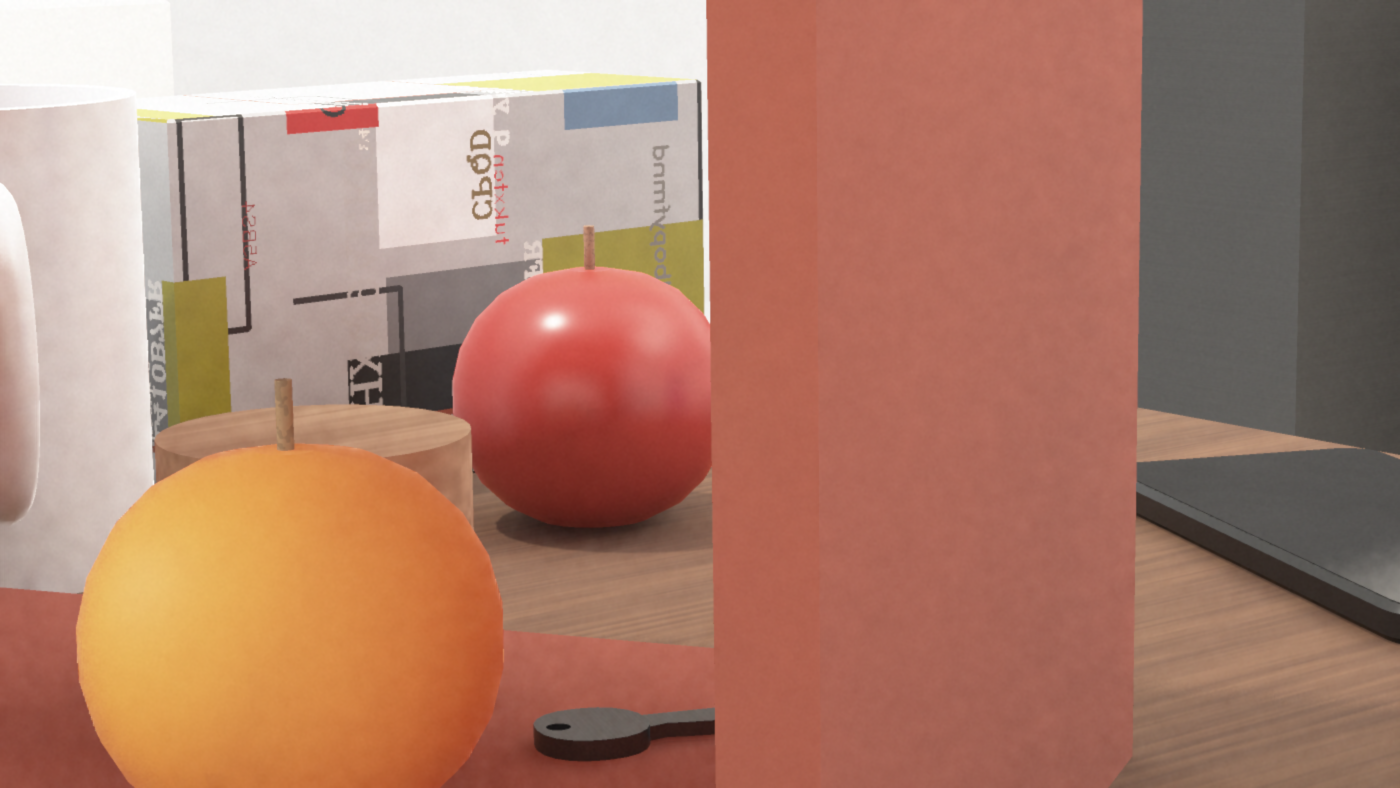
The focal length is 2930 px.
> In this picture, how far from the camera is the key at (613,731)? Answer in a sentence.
That's 465 millimeters.
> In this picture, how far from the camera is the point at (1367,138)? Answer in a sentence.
That's 2329 millimeters.
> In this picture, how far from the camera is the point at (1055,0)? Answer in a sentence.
That's 426 millimeters.
